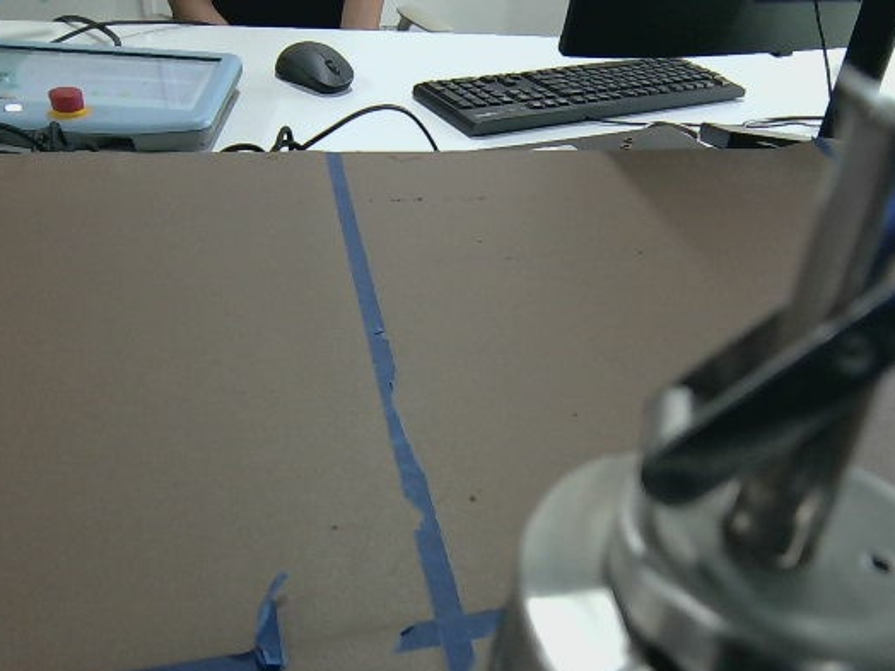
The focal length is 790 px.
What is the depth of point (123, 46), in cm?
91.8
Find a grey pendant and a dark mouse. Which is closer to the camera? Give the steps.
Grey pendant: pixel (94, 86), depth ≈ 80.4 cm
Dark mouse: pixel (316, 65), depth ≈ 94.5 cm
Comparison: 80.4 < 94.5
Answer: grey pendant
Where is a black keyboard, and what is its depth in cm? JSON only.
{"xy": [584, 89], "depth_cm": 98.6}
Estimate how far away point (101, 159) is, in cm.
51.4
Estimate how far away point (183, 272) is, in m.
0.420
